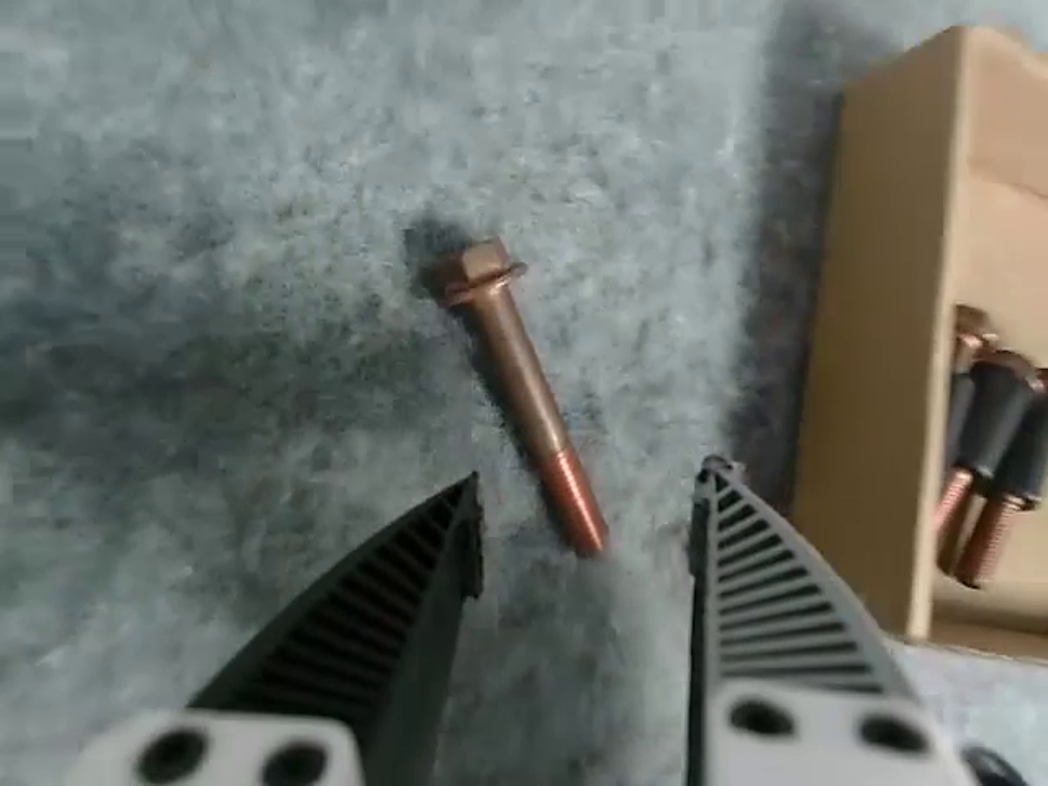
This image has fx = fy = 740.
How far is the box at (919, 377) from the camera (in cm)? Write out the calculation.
Actual size ≈ 14.8 cm
Opposite edges: (919, 46), (919, 639)
Apparent size = 639 - 46 = 593 px
Depth = focal length × actual size / apparent size = 740 × 14.8 / 593 = 18.5 cm
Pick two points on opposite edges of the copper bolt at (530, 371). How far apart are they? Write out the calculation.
Actual size ≈ 6.0 cm
Opposite edges: (467, 251), (590, 486)
Apparent size = √((590 - 467)² + (486 - 251)²) = 265 px
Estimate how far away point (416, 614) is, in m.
0.098
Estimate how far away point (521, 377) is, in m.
0.156
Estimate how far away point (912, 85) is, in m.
0.192
